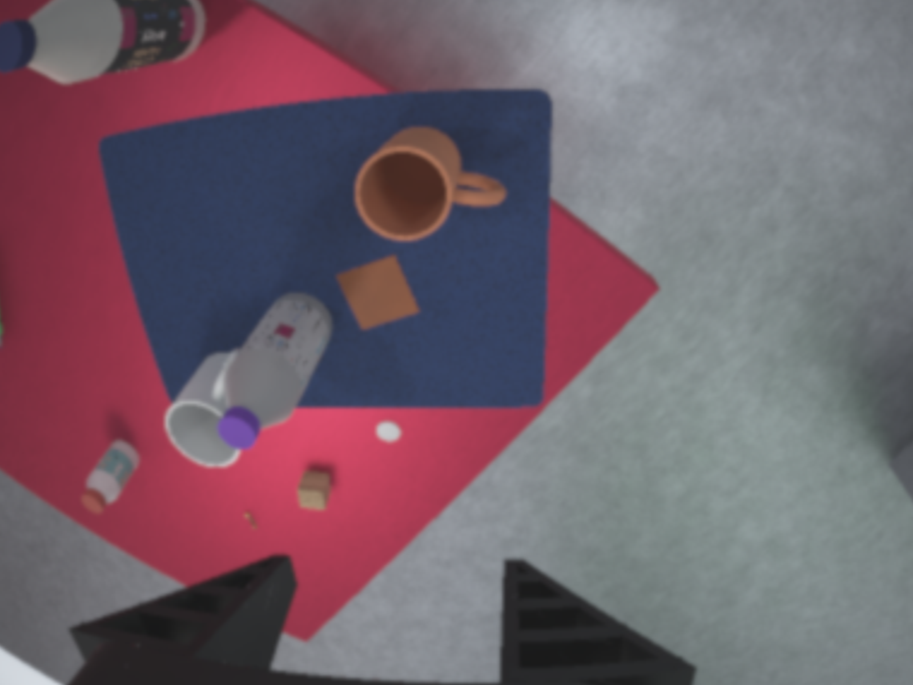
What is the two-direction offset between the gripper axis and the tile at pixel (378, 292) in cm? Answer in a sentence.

Depth aside, aligning with the tile at pixel (378, 292) needs a move of 8.8 centimeters left and 1.5 centimeters up.

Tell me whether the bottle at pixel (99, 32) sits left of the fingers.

Yep.

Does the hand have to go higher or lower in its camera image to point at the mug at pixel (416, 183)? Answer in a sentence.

Going by the hand-eye camera, the hand must shift toward the mug at pixel (416, 183) up.

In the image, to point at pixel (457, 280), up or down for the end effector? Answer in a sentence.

Per the wrist feed, pointing the jaws at pixel (457, 280) needs a move up.

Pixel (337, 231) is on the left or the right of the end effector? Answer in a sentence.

To center on pixel (337, 231), the arm must translate left.

